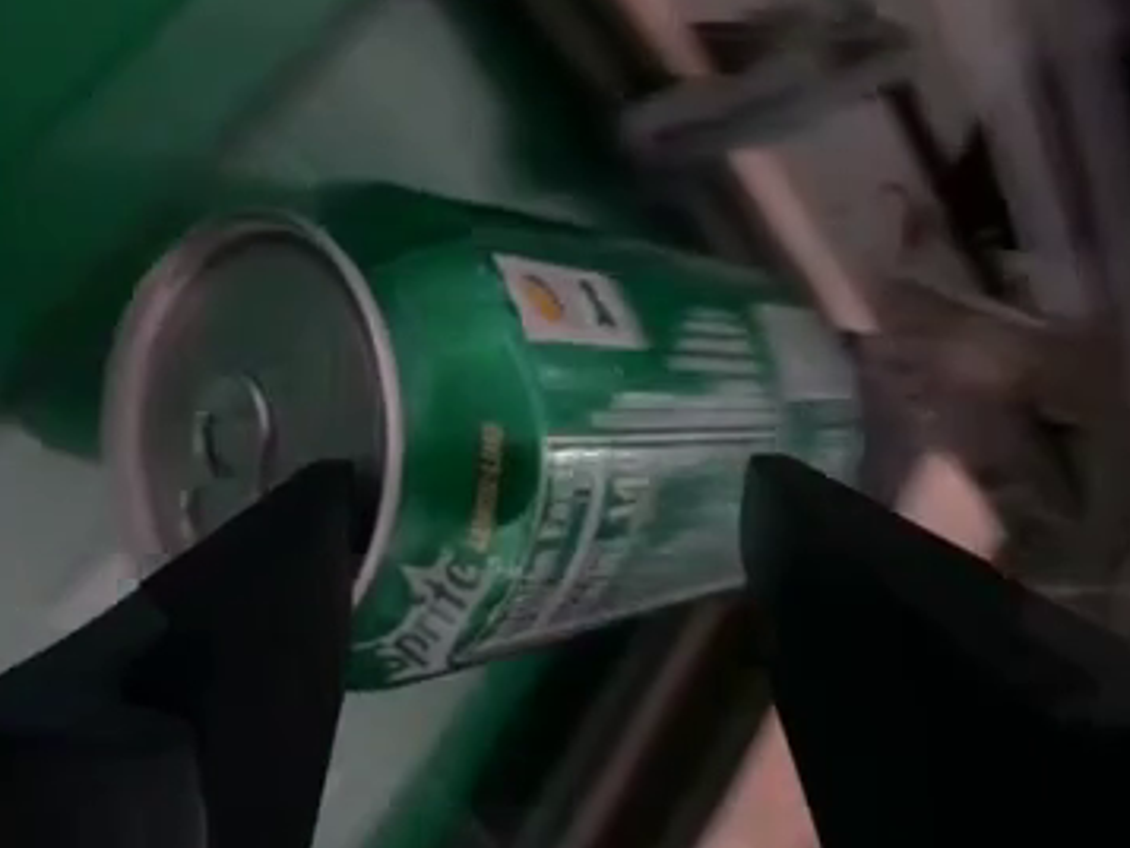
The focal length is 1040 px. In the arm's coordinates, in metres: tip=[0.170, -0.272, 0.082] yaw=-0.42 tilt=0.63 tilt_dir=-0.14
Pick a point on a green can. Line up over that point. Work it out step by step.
Green can: at (514, 457)
Where the gripper would land: (482, 476)
Offset right in the image ~ 0.005 m
Offset up in the image ~ 0.001 m
Image right, in the arm's axes = (cos(yaw), sin(yaw)) = (cos(-0.42), sin(-0.42)) = (0.913, -0.408)
Image up, in the arm's axes = (-sin(yaw), cos(yaw)) = (0.408, 0.913)
Move = offset right * image right + offset up * image up = 0.005 * (0.913, -0.408) + 0.001 * (0.408, 0.913) = (0.005, -0.001) m
New position = tip + move = (0.170, -0.272) + (0.005, -0.001) = (0.175, -0.273) m
Distance to move = sqrt(0.005**2 + (-0.001)**2) = 0.005 m
Lined up before the move (within 0.02 m)? 0.005 < 0.02, so yes
